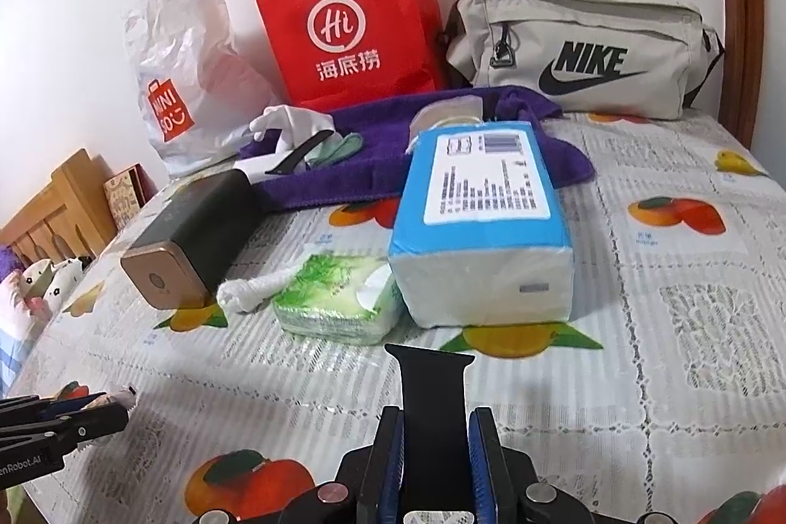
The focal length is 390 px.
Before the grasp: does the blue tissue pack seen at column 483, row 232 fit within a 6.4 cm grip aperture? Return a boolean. false
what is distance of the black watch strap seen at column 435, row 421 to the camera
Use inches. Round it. ~5 in
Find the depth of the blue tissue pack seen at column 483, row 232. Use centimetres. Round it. ~18 cm
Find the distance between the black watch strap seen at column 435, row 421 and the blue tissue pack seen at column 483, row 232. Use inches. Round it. ~4 in
